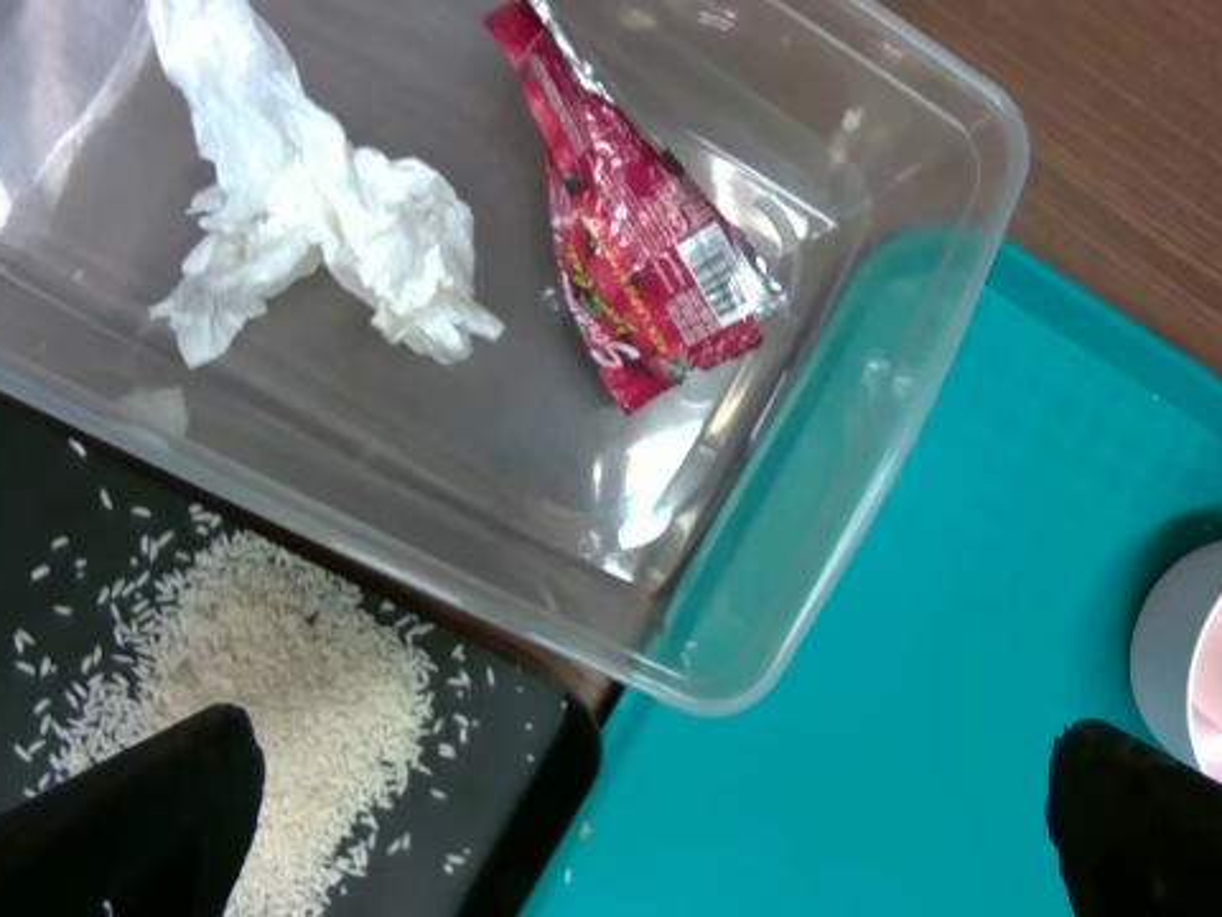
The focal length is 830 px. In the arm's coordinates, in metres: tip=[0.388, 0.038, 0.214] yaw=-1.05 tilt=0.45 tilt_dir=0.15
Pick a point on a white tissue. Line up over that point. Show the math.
White tissue: pixel (309, 205)
Going straight down, the gripper lands at: (554, 528)
Gap right in the image ~ -0.074 m
Gap up in the image ~ 0.101 m
Image right, in the arm's axes = (cos(yaw), sin(yaw)) = (cos(-1.05), sin(-1.05)) = (0.498, -0.867)
Image up, in the arm's axes = (-sin(yaw), cos(yaw)) = (0.867, 0.498)
Move = gap right * image right + gap up * image up = -0.074 * (0.498, -0.867) + 0.101 * (0.867, 0.498) = (0.051, 0.114) m
New position = tip + move = (0.388, 0.038) + (0.051, 0.114) = (0.439, 0.152) m
Distance to move = sqrt(0.051**2 + 0.114**2) = 0.125 m
Lined up before the move (within 0.02 m)? 0.125 >= 0.02, so no
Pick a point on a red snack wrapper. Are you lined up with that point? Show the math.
Red snack wrapper: pixel (665, 284)
Going straight down, the gripper lands at: (554, 528)
Gap right in the image ~ 0.036 m
Gap up in the image ~ 0.087 m
Image right, in the arm's axes = (cos(yaw), sin(yaw)) = (cos(-1.05), sin(-1.05)) = (0.498, -0.867)
Image up, in the arm's axes = (-sin(yaw), cos(yaw)) = (0.867, 0.498)
Move = gap right * image right + gap up * image up = 0.036 * (0.498, -0.867) + 0.087 * (0.867, 0.498) = (0.093, 0.012) m
New position = tip + move = (0.388, 0.038) + (0.093, 0.012) = (0.481, 0.050) m
Distance to move = sqrt(0.093**2 + 0.012**2) = 0.094 m
Lined up (within 0.02 m)? 0.094 >= 0.02, so no
